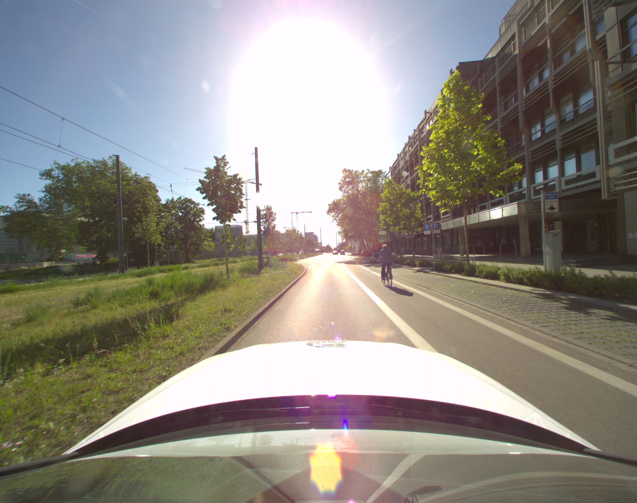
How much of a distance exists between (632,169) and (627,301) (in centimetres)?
1052

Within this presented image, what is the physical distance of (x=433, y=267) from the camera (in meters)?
15.4

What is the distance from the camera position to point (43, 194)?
42.4 m

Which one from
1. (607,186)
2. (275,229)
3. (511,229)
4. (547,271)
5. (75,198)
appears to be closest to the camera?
(547,271)

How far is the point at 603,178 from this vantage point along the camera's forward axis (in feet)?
36.9

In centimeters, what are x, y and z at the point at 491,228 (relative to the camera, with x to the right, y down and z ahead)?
(1801, -227, 2545)

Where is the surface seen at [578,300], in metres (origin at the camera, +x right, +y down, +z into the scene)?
(6.13, 1.19, 5.72)

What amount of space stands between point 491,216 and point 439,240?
54.2ft

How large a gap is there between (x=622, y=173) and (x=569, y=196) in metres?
7.08

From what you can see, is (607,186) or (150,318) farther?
(607,186)

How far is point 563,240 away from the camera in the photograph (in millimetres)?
17645

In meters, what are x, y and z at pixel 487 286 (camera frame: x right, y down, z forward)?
(6.02, 1.30, 8.73)

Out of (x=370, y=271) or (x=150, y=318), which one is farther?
(x=370, y=271)

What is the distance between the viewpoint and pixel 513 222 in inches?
788

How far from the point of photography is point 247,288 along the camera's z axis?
901 centimetres

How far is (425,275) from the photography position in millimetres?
13197

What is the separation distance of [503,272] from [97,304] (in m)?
13.7

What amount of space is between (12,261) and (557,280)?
122 m

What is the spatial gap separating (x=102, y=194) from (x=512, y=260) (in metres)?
52.2

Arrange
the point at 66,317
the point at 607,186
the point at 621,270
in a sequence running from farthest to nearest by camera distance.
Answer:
the point at 607,186, the point at 621,270, the point at 66,317

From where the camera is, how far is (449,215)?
26.6 metres

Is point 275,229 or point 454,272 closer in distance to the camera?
point 454,272

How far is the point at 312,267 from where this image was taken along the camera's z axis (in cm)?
2393
